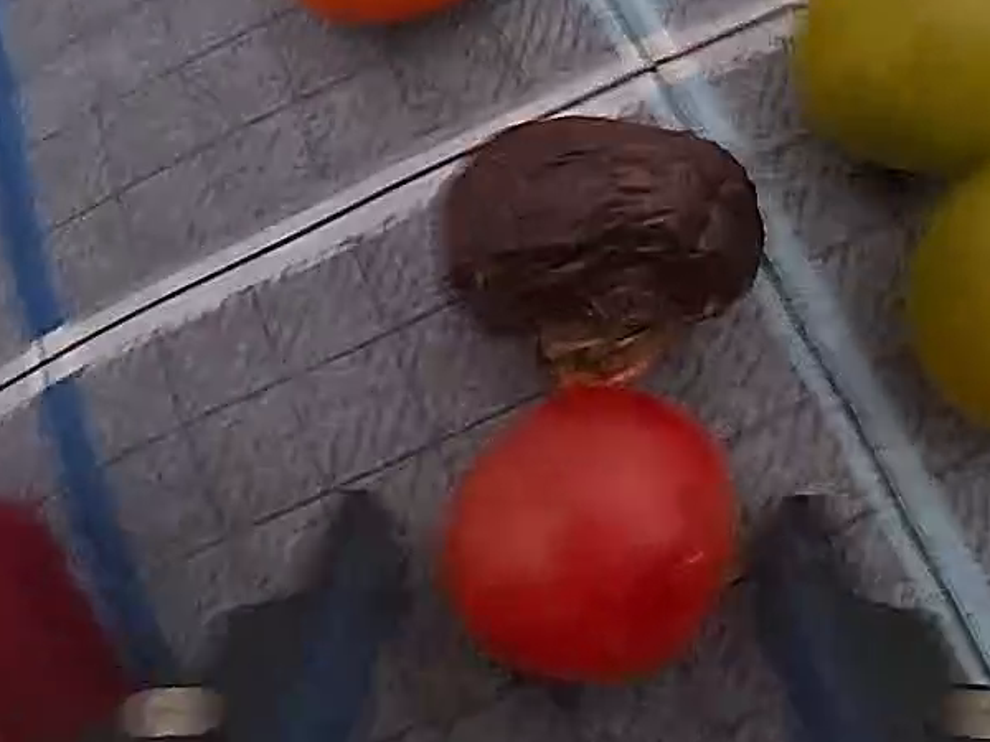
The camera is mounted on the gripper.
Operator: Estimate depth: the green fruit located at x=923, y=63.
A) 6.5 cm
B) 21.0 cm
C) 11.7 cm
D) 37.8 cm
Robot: C) 11.7 cm
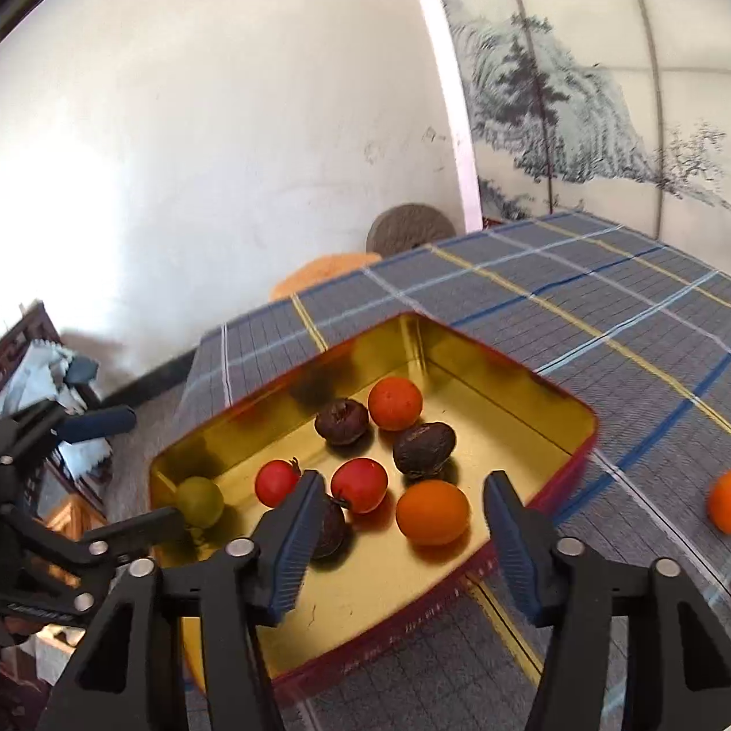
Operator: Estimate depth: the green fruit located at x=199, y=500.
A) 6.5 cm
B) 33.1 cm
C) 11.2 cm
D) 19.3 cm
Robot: D) 19.3 cm
